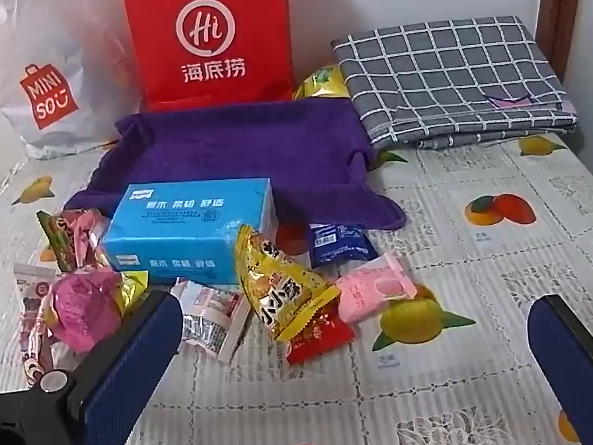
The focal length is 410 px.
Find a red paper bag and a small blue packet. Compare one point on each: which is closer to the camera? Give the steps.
Red paper bag: at (206, 8), depth: about 48.9 cm
Small blue packet: at (334, 243), depth: about 37.5 cm
Compare the depths: 37.5 < 48.9
Closer to the camera: small blue packet
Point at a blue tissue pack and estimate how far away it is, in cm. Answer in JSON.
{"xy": [166, 229], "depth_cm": 32.9}
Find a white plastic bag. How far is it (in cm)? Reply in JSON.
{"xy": [59, 73], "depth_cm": 46.4}
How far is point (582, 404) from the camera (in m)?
0.070
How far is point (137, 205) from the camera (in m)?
0.353
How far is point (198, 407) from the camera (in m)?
0.254
